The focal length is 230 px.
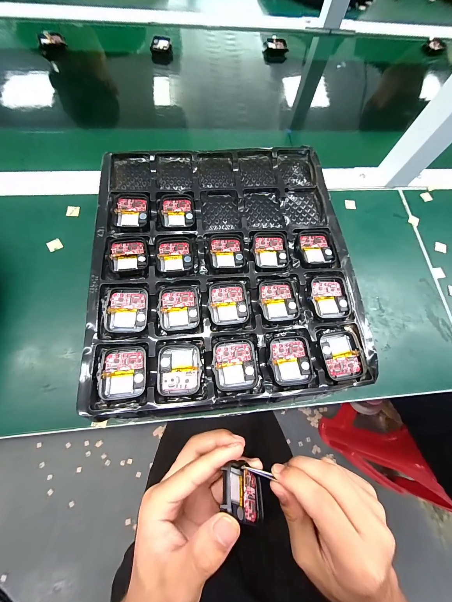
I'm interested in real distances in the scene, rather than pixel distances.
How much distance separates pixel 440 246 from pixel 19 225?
0.59 meters

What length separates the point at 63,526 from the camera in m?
0.73

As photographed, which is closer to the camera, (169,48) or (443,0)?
(169,48)

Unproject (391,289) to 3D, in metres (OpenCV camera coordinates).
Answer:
(0.222, -0.015, 0.303)

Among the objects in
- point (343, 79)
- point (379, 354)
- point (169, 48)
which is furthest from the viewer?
point (343, 79)

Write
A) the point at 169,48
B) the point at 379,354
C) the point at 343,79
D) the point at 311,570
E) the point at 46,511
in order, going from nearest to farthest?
1. the point at 311,570
2. the point at 379,354
3. the point at 169,48
4. the point at 46,511
5. the point at 343,79

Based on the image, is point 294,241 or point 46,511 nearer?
point 294,241

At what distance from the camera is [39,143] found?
2.604ft

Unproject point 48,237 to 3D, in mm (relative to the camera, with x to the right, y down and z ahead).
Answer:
(-233, -83, 295)

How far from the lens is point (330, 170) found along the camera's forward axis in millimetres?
370

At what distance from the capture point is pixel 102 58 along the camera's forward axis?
0.76 m

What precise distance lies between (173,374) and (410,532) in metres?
1.41

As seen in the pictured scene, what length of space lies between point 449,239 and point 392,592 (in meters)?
0.42

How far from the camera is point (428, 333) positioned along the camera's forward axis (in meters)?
0.29

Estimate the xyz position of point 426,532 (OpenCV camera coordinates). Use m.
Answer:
(0.789, 0.915, 0.889)

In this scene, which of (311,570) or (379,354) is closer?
(311,570)

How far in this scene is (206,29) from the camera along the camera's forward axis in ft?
1.59

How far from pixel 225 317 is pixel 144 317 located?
2.98 inches

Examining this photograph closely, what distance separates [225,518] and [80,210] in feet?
1.23

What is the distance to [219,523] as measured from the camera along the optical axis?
15.1 cm

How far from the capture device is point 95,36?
722mm

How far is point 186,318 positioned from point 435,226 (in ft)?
1.32

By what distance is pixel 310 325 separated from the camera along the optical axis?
217 millimetres
